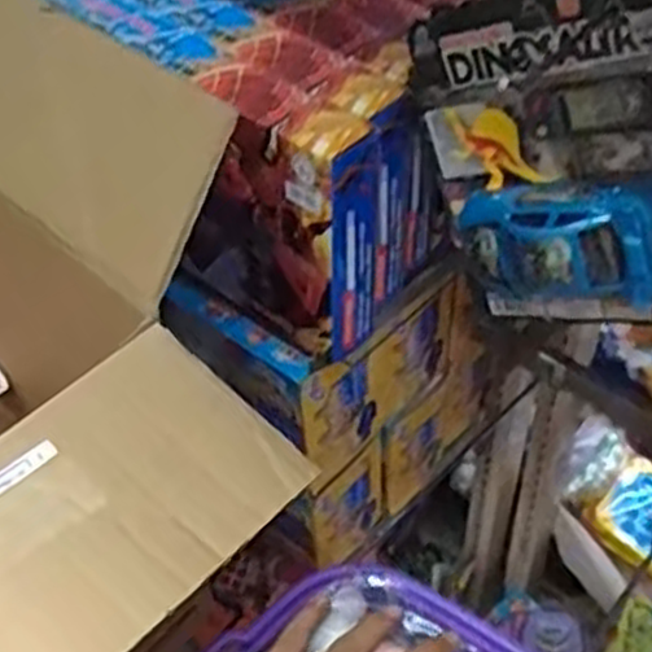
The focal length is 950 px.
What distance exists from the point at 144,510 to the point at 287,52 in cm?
35.7

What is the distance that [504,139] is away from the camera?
0.618 metres

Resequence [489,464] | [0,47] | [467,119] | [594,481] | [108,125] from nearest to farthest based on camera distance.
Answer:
[467,119] → [0,47] → [108,125] → [489,464] → [594,481]

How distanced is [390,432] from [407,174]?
1.004 ft

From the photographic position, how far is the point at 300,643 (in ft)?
1.616

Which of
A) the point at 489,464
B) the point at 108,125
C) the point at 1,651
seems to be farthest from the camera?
the point at 489,464

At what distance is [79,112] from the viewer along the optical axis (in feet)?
3.488

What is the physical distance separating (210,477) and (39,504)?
0.088m

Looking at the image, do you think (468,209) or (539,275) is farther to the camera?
(468,209)

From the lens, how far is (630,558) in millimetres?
1477

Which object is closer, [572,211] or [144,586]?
[144,586]

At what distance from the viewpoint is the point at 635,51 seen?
54.1 centimetres

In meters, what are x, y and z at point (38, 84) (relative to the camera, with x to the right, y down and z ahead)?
(-0.306, -0.257, 1.018)

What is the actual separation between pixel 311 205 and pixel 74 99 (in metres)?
0.513

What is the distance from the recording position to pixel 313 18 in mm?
724

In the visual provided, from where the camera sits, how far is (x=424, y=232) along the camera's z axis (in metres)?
0.784

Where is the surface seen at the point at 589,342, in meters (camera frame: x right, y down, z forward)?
(0.286, 0.018, 1.031)

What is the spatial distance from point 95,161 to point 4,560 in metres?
0.726

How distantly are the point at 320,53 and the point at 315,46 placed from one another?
1.3cm

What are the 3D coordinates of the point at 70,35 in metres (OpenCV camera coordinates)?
(-0.259, -0.295, 0.969)

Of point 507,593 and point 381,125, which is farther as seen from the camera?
point 507,593

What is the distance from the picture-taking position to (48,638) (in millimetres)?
443

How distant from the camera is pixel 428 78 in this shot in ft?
2.108
